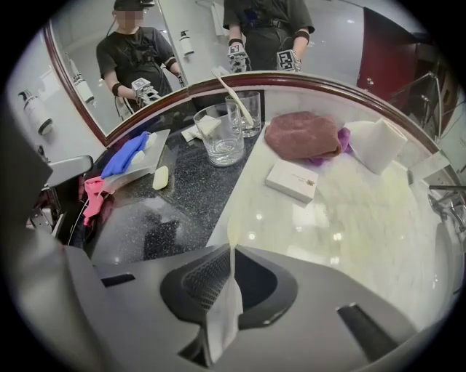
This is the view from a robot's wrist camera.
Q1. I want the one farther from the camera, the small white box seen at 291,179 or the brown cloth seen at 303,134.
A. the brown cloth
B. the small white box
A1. A

